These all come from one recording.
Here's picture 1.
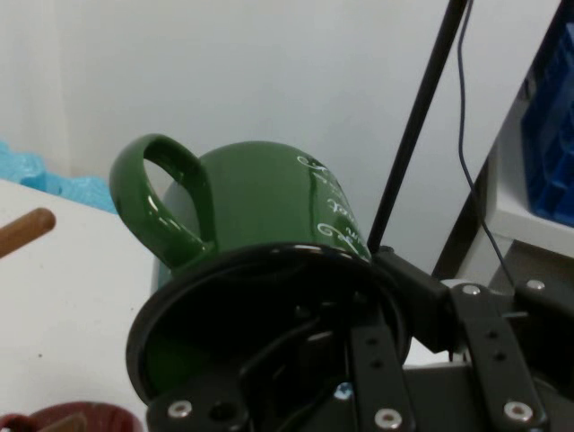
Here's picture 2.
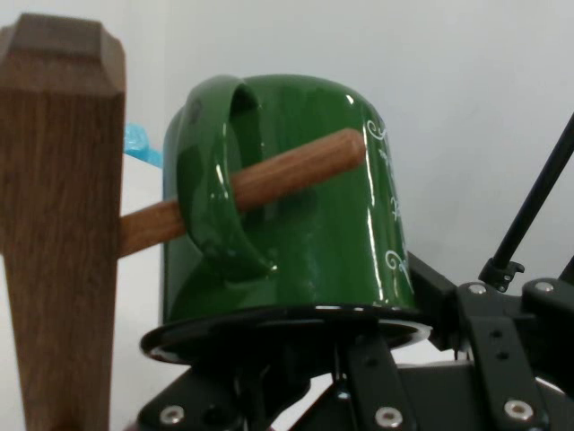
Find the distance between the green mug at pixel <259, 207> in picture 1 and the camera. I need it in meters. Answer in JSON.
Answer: {"result_m": 0.159}
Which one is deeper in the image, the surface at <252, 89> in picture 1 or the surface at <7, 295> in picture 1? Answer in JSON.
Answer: {"result": "surface at <252, 89> in picture 1"}
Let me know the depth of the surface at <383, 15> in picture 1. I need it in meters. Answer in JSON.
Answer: {"result_m": 0.846}
